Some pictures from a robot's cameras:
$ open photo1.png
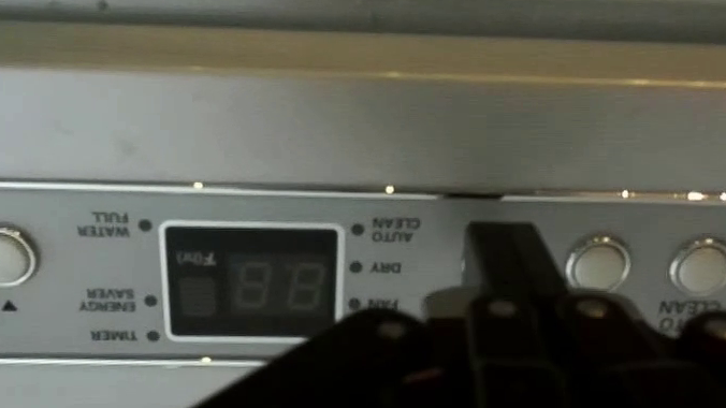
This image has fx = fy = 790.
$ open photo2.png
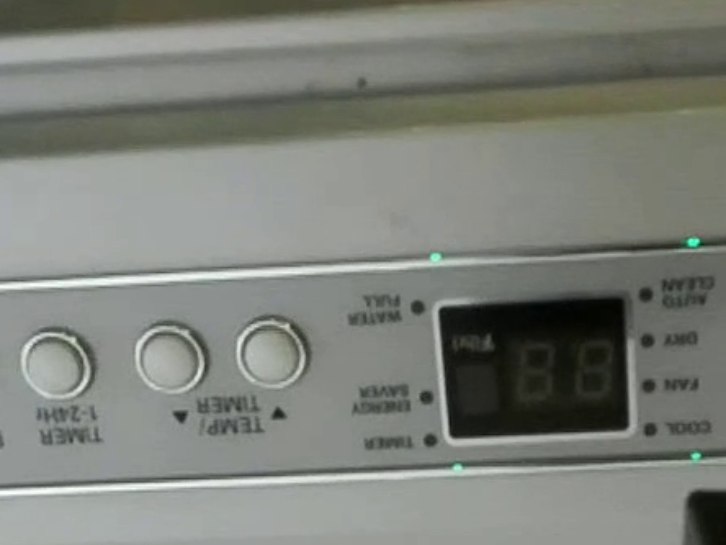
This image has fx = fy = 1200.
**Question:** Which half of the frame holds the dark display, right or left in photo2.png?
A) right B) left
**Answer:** A) right

